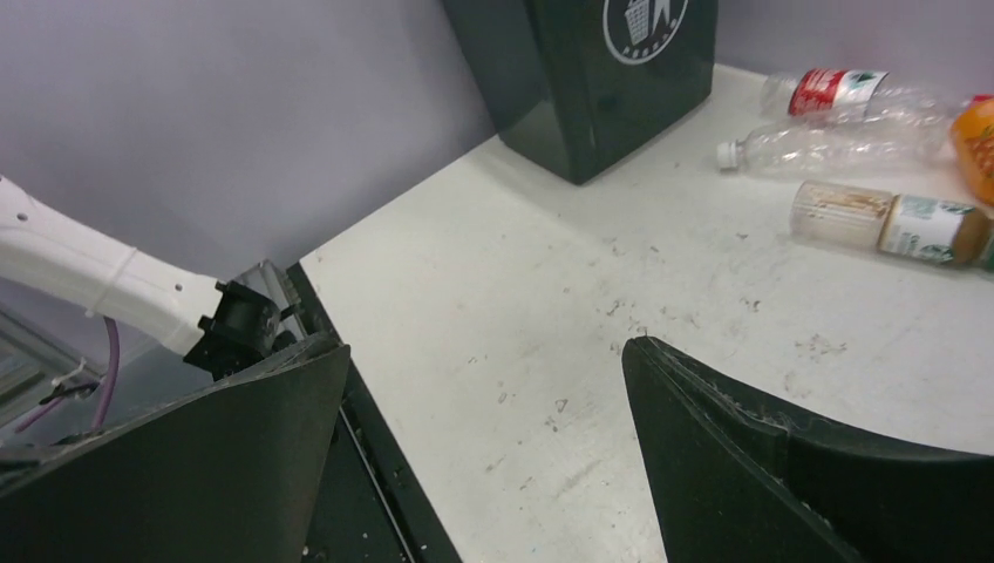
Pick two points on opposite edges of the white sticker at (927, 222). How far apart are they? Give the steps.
True span ≈ 5.1 cm
Edges: (920, 258), (933, 200)
Span in pixels = √((933 - 920)² + (258 - 200)²) = 59 px
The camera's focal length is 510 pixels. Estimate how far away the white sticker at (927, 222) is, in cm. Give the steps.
Depth = focal length × true span / span in pixels = 510 × 5.1 / 59 = 44.1 cm
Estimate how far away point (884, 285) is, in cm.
45.7
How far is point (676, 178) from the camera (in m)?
0.641
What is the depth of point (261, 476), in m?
0.096
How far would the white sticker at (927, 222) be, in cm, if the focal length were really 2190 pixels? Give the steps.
Depth = focal length × true span / span in pixels = 2190 × 5.1 / 59 = 189.3 cm
